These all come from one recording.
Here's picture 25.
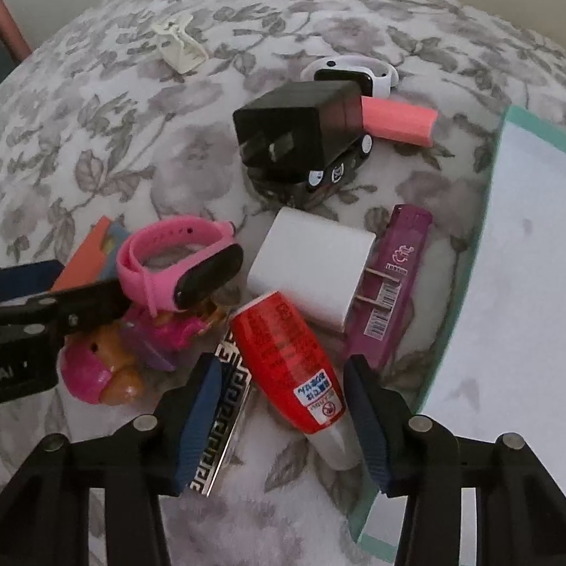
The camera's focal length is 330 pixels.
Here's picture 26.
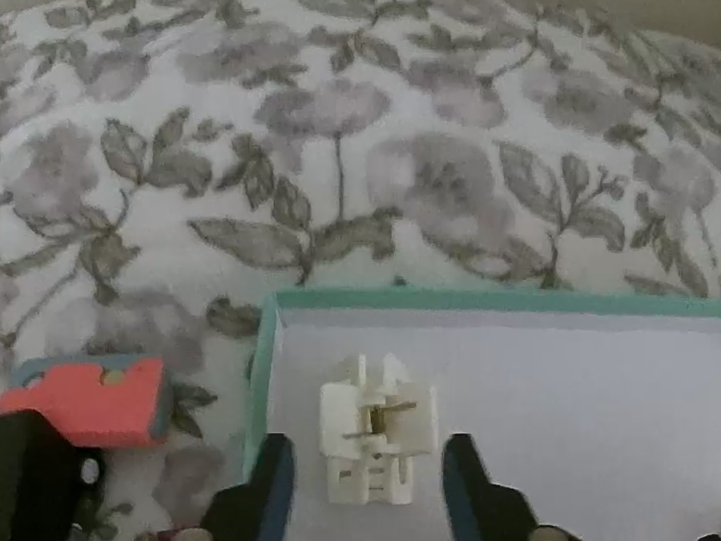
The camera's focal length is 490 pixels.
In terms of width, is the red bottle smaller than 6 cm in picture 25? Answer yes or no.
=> yes
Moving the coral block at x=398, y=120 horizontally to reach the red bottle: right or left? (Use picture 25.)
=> left
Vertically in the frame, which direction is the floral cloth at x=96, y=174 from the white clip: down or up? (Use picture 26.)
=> up
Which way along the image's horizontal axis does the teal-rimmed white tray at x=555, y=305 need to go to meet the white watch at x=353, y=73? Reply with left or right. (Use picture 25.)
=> left
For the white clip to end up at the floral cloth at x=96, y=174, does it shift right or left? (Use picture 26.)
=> left
